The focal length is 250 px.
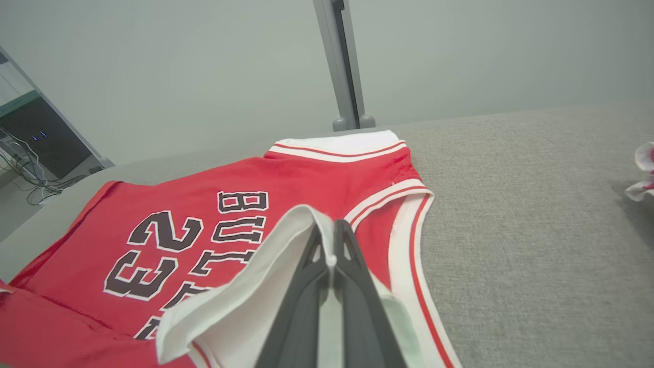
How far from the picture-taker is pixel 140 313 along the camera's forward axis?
194 mm

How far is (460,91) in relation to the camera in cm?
56.1

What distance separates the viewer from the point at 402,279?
0.162 metres

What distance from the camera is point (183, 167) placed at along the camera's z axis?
0.396m

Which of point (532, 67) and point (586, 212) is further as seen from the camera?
point (532, 67)

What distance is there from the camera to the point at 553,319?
13.0 centimetres

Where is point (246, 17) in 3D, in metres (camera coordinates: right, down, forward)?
(-0.175, -0.415, 0.550)

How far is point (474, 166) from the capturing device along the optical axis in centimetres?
23.1

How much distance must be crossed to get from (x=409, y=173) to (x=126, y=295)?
10.53 inches

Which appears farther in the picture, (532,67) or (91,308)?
(532,67)

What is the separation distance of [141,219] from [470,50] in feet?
2.105

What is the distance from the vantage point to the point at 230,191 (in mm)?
268

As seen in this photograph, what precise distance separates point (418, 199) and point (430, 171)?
43mm

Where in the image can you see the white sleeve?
(286,246)

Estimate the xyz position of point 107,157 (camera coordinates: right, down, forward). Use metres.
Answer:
(-0.854, -0.186, 0.969)

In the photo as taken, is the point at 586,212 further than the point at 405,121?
No

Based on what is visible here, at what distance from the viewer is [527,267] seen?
0.500 feet

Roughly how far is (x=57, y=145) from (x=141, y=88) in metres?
1.400
